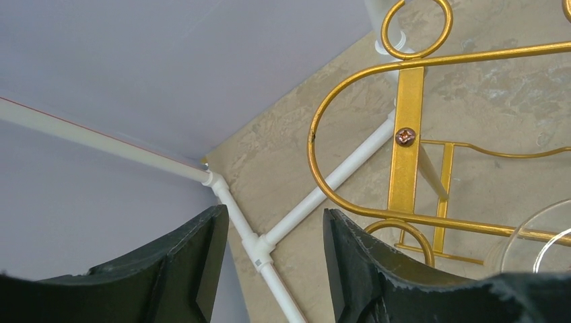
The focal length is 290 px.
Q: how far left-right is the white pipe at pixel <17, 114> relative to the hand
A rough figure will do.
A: left 31 cm
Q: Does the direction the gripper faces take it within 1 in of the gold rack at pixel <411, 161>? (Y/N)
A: N
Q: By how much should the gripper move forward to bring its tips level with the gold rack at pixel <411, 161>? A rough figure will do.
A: approx. 1 cm
